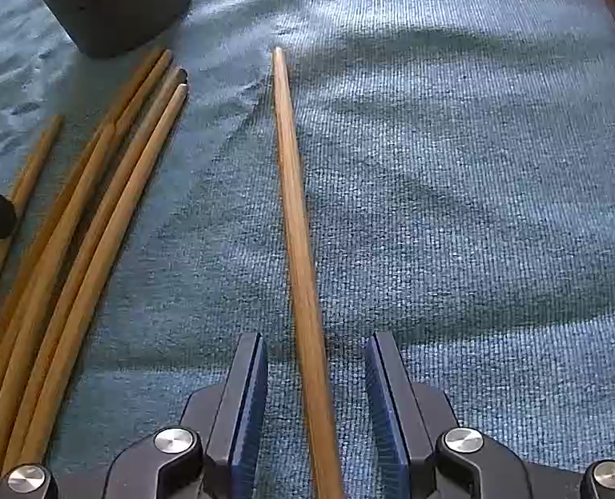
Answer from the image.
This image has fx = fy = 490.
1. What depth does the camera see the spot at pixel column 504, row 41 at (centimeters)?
16.7
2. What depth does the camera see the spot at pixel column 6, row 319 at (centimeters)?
16.5
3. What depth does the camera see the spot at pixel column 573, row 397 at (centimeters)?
10.9
